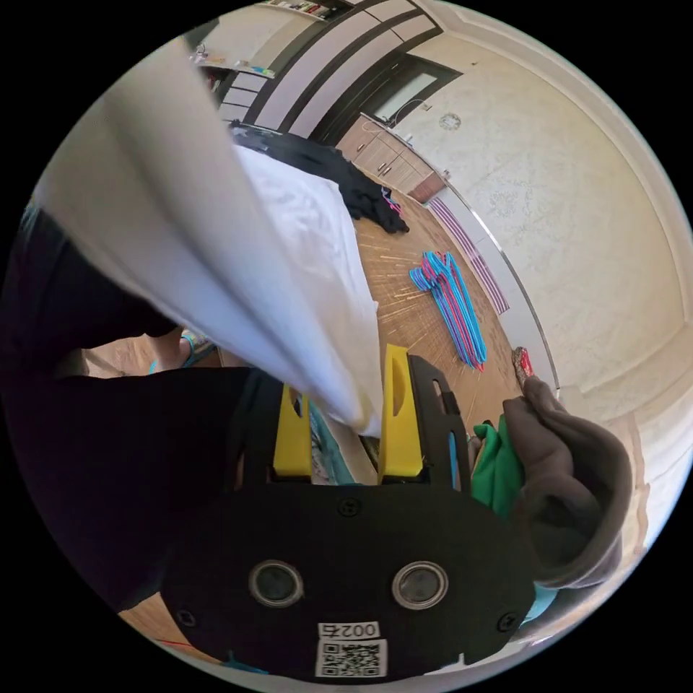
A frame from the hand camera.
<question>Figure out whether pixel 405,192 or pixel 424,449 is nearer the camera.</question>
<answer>Pixel 424,449.</answer>
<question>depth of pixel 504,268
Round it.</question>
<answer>About 1.41 metres.</answer>
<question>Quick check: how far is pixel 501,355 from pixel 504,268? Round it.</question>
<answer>About 0.94 metres.</answer>
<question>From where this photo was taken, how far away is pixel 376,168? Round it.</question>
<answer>About 1.41 metres.</answer>
